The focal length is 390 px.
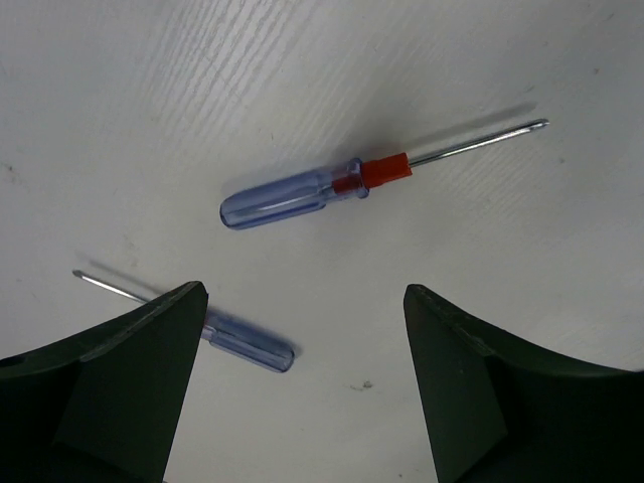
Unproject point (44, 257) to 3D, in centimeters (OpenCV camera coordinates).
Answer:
(-18.9, 0.6, 27.0)

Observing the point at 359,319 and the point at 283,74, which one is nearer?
the point at 283,74

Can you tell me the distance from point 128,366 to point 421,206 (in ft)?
0.53

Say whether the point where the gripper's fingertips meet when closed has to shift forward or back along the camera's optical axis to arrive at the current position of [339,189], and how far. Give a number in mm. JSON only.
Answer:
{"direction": "forward", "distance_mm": 47}

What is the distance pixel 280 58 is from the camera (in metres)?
0.18

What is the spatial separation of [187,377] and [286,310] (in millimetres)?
130

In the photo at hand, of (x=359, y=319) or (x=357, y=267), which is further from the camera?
(x=359, y=319)

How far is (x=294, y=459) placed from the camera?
35.8cm

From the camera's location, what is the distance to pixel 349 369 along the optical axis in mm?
284

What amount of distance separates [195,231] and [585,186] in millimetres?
212

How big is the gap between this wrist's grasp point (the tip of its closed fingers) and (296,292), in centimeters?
10.4

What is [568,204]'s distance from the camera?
19.6 cm

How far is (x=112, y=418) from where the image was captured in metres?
0.09

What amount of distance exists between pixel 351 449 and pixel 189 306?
0.26m

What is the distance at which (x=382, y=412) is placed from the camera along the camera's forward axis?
303 millimetres

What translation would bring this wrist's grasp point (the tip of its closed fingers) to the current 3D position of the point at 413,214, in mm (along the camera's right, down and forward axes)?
(57, -35, 63)

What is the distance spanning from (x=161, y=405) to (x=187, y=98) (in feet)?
0.49

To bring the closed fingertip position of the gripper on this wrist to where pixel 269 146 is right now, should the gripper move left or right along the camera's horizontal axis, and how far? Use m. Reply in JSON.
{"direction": "left", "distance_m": 0.020}

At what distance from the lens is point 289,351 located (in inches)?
10.91

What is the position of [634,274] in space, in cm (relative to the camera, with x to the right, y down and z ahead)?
(17.2, 1.4, 21.1)

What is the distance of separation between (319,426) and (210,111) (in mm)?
257

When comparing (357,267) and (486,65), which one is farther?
(357,267)

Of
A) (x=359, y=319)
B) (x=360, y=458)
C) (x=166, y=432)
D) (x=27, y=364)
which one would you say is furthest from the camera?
(x=360, y=458)

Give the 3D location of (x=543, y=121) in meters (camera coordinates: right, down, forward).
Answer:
(0.103, -0.058, 0.178)

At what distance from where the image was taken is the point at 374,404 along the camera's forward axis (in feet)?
0.98

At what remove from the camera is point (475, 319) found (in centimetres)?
10.6

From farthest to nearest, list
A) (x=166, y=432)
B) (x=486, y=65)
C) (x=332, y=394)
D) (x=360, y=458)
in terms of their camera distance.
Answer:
(x=360, y=458)
(x=332, y=394)
(x=486, y=65)
(x=166, y=432)
